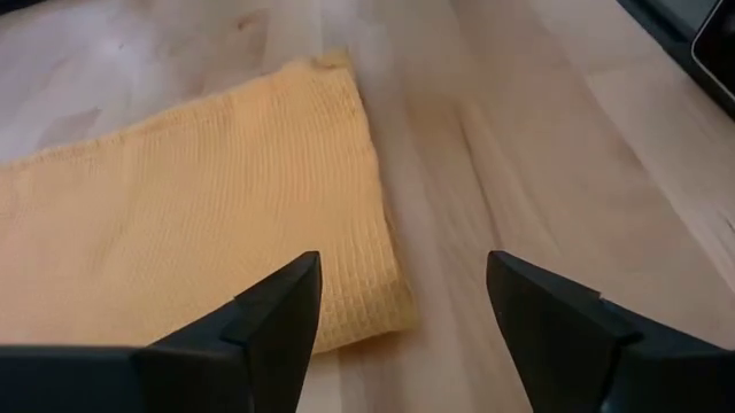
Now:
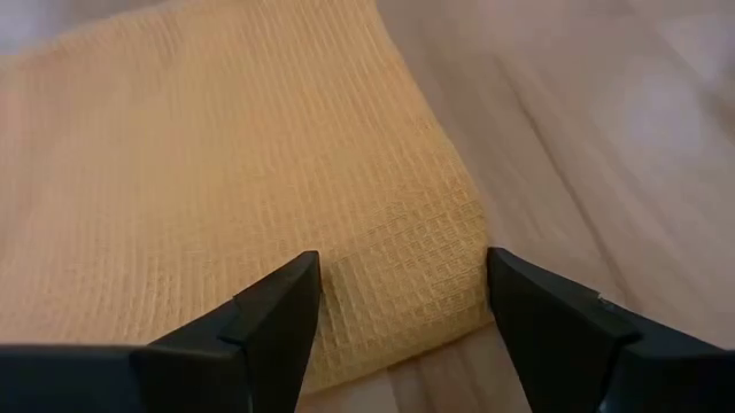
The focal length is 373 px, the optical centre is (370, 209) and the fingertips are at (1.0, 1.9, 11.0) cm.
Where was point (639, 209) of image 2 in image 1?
[533, 217]
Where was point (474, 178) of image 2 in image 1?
[419, 197]
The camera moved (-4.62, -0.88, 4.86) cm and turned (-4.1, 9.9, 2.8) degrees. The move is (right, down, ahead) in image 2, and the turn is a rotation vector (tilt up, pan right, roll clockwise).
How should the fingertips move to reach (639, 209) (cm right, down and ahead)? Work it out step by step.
Match in image 1: (533, 217)
Lens distortion: small
Corrected for the turn = (533, 217) rotated by (4.1, -9.9, -2.8) degrees = (461, 185)
Disparity in x = 461 - 639 = -178 px
Pixels from centre = 461 - 370 = 91 px
Depth = (focal length · move right - pixels from centre · move ahead) / disparity = (373 · (-4.62) - 91 · 4.86) / (-178) = (-1723.26 - 442.26) / (-178) = -2165.52 / (-178) = 12.2 cm
Right of the camera = (x - centre x) · depth / focal length = (639 - 370) · 12.2 / 373 = 8.8 cm
Down from the camera = (y - centre y) · depth / focal length = (209 - 209) · 12.2 / 373 = 0.0 cm
From the fingertips = (right, down, depth) - fingertips = (8.8, 0.0, 12.2) - (1.0, 1.9, 11.0) = (7.8, -1.9, 1.2) cm
Between the fingers? no
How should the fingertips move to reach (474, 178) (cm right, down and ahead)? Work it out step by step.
Match in image 1: (419, 197)
Lens distortion: small
Corrected for the turn = (419, 197) rotated by (4.1, -9.9, -2.8) degrees = (353, 170)
Disparity in x = 353 - 474 = -121 px
Pixels from centre = 353 - 370 = -17 px
Depth = (focal length · move right - pixels from centre · move ahead) / disparity = (373 · (-4.62) - (-17) · 4.86) / (-121) = (-1723.26 - (-82.62)) / (-121) = -1640.64 / (-121) = 13.6 cm
Right of the camera = (x - centre x) · depth / focal length = (474 - 370) · 13.6 / 373 = 3.8 cm
Down from the camera = (y - centre y) · depth / focal length = (178 - 209) · 13.6 / 373 = -1.1 cm
From the fingertips = (right, down, depth) - fingertips = (3.8, -1.1, 13.6) - (1.0, 1.9, 11.0) = (2.8, -3.0, 2.6) cm
Between the fingers? no
